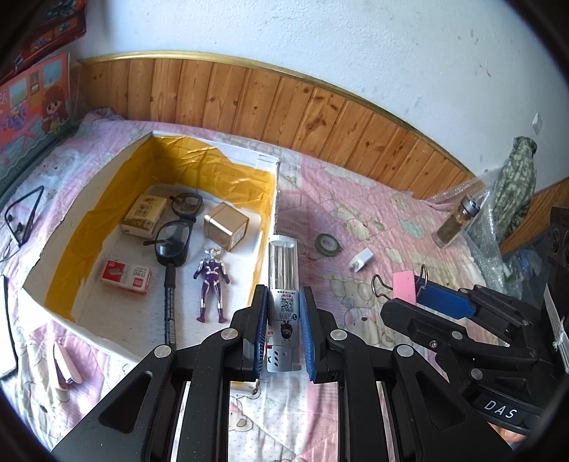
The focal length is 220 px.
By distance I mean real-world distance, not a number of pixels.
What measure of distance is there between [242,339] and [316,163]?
58.1 cm

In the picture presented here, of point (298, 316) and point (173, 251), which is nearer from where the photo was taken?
point (298, 316)

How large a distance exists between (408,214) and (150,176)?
69.2 cm

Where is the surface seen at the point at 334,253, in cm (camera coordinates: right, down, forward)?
(9.4, 3.2, 38.6)

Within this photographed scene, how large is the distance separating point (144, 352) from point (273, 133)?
1.944ft

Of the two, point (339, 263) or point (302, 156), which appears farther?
point (302, 156)

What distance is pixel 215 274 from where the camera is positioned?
280 millimetres

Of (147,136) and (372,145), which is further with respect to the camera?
(372,145)

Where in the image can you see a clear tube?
(282, 281)

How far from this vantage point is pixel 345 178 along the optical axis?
0.61 meters

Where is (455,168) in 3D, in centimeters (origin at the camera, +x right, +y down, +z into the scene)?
(65.8, -25.5, 61.0)

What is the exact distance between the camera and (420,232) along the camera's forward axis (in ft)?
1.86

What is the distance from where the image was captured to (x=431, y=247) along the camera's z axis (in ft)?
1.76

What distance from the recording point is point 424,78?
0.41 m

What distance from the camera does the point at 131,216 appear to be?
0.28m

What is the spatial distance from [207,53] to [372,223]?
2.002 feet

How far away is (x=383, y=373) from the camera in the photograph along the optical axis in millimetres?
63

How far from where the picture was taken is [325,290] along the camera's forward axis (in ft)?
1.10

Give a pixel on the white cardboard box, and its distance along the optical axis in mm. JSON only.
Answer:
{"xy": [274, 199], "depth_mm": 260}
